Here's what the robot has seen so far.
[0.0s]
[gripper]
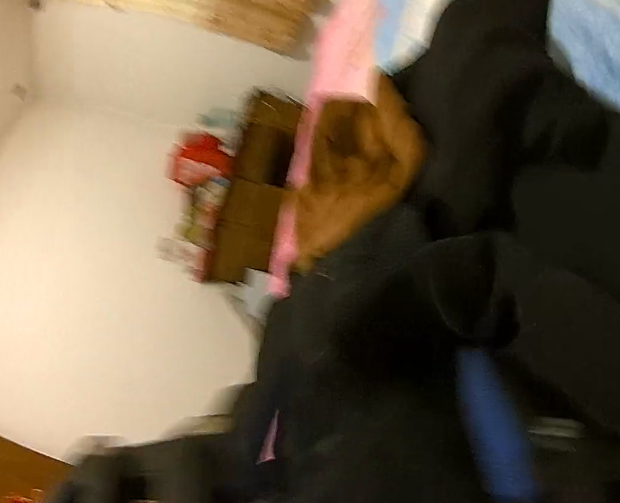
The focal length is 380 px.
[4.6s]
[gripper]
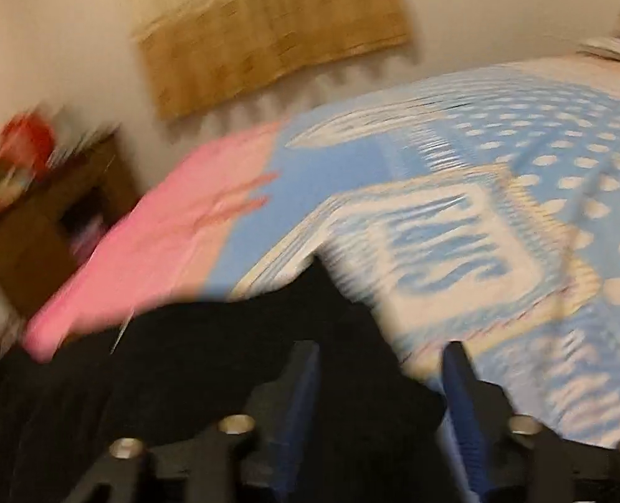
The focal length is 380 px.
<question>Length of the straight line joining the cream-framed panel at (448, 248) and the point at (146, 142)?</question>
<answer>2.2 metres.</answer>
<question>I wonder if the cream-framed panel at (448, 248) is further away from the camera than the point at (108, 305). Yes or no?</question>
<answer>No.</answer>
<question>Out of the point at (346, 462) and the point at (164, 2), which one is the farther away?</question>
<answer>The point at (164, 2).</answer>
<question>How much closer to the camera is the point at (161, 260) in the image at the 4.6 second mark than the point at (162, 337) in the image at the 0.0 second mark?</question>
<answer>1.4 metres.</answer>
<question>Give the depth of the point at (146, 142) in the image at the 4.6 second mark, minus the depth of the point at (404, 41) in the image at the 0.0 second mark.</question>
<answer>1.7 metres.</answer>
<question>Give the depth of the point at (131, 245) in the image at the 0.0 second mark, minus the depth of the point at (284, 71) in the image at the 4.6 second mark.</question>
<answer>0.3 metres.</answer>
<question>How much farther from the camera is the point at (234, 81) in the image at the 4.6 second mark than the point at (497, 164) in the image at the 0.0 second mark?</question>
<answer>1.7 metres.</answer>
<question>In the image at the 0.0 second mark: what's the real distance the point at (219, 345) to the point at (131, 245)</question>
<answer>0.8 metres.</answer>
